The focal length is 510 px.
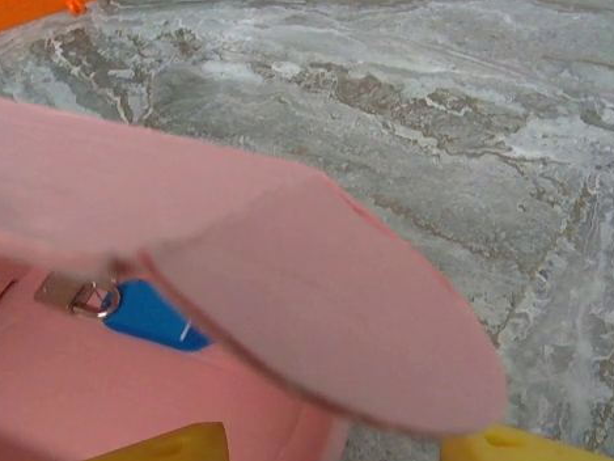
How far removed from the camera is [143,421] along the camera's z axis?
172 mm

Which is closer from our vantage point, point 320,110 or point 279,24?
point 320,110

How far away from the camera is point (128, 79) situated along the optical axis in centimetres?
29.2

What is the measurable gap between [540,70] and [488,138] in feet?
0.204

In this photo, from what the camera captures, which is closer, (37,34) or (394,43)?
(394,43)

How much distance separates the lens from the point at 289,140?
25.2 centimetres

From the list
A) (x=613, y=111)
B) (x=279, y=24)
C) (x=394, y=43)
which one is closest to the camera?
(x=613, y=111)

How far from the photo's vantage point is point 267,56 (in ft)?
0.969

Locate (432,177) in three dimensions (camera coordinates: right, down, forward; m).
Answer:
(0.057, -0.024, 0.230)

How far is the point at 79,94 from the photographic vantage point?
287 millimetres

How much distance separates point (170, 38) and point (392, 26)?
0.434 ft

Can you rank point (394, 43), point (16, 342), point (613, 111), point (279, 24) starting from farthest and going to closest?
point (279, 24)
point (394, 43)
point (613, 111)
point (16, 342)

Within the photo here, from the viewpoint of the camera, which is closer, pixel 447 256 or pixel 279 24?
pixel 447 256

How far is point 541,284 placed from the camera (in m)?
0.192

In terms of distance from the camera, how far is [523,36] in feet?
0.949

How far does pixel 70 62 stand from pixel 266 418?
0.808 ft

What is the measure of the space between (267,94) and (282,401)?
16.6 cm

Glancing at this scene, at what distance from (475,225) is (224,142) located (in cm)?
12.6

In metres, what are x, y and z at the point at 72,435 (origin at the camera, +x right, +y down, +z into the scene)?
(-0.078, 0.068, 0.170)

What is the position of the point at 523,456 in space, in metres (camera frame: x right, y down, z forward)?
(0.031, 0.033, 0.071)

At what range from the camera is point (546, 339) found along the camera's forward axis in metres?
0.178

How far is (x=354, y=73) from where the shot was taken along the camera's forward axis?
27.9 centimetres

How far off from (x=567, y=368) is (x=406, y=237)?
7.8 centimetres
